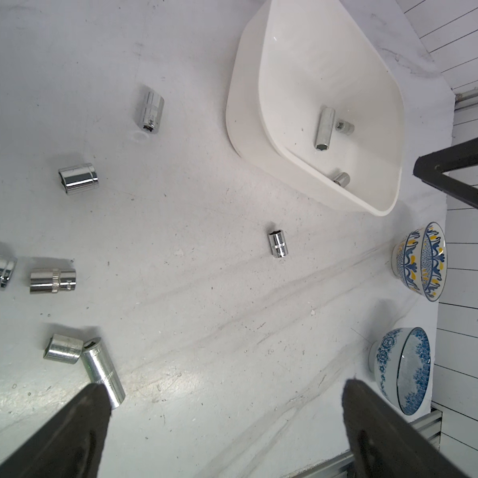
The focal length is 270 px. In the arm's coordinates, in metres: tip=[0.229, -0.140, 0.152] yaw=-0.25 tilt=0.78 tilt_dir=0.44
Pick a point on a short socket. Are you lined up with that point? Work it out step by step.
Short socket: at (65, 347)
Where the gripper would land, going straight down: (105, 307)
Error right in the picture ≈ -0.028 m
Error up in the picture ≈ -0.019 m
Picture right, in the arm's axes = (cos(yaw), sin(yaw)) = (cos(-0.25), sin(-0.25)) = (0.969, -0.247)
Picture up, in the arm's axes = (-sin(yaw), cos(yaw)) = (0.247, 0.969)
Move = error right * picture right + error up * picture up = -0.028 * (0.969, -0.247) + (-0.019) * (0.247, 0.969) = (-0.032, -0.011) m
Target = tip + move = (0.229, -0.140) + (-0.032, -0.011) = (0.197, -0.151) m
Length of the move = sqrt((-0.032)^2 + (-0.011)^2) = 0.034 m
Lined up (within 0.02 m)? 0.034 >= 0.02, so no
